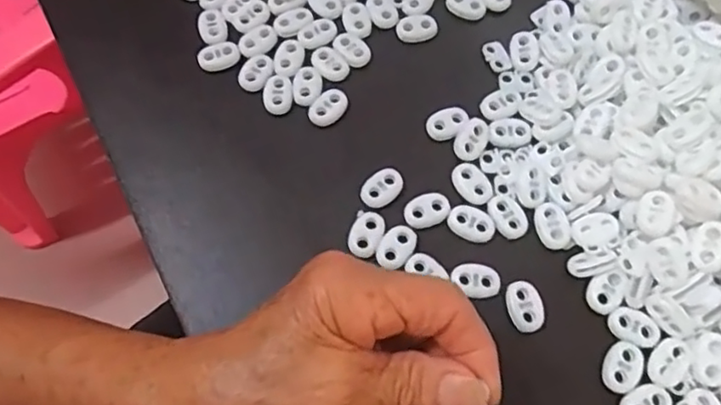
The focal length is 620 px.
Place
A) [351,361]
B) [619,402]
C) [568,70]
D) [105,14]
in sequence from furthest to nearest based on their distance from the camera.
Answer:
1. [105,14]
2. [568,70]
3. [619,402]
4. [351,361]

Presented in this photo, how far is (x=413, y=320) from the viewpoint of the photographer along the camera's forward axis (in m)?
0.218

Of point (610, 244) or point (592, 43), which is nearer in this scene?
point (610, 244)

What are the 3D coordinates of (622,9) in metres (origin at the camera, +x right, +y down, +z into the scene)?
(0.138, -0.102, 0.323)

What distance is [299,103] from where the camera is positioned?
32.4cm

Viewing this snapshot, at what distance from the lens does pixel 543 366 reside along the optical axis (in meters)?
0.283

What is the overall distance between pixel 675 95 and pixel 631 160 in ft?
0.155

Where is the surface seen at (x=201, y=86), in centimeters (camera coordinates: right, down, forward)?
(-8.6, -6.3, 32.9)

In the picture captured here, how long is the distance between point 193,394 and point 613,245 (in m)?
0.195

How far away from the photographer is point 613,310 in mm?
287

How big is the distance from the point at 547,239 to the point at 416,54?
12.0 cm

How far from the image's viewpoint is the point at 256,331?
21.5 centimetres

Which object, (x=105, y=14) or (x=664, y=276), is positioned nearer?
(x=664, y=276)

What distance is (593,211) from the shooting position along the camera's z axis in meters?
0.296

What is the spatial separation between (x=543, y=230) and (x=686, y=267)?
0.062 m

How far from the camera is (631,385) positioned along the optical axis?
277 millimetres

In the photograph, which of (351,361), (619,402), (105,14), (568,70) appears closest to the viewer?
(351,361)

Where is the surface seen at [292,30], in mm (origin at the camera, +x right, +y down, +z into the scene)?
(-38, -95, 336)

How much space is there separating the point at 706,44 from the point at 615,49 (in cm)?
4.2

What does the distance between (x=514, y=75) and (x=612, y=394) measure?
0.163 meters

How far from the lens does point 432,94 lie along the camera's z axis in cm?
32.3

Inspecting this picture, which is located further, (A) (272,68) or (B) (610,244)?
(A) (272,68)

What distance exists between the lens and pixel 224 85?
33.0cm
